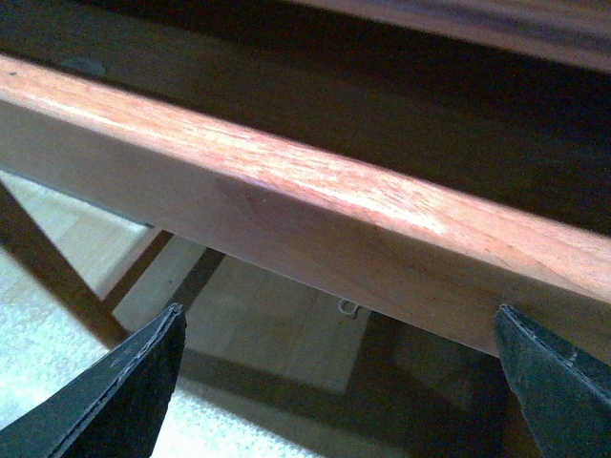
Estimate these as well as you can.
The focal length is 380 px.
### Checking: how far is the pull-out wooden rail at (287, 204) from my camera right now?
Looks like 105 mm.

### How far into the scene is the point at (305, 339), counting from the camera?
I'd estimate 807 mm.

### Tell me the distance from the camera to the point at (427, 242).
It's 96 mm away.

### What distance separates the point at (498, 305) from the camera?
105 mm, roughly.

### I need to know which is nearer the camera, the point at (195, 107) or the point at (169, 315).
The closer one is the point at (169, 315).

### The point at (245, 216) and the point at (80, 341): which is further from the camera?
The point at (80, 341) is the farther one.

